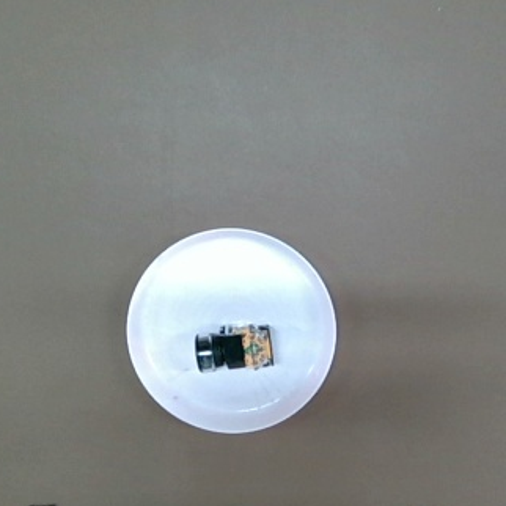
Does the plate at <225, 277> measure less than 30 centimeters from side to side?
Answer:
Yes
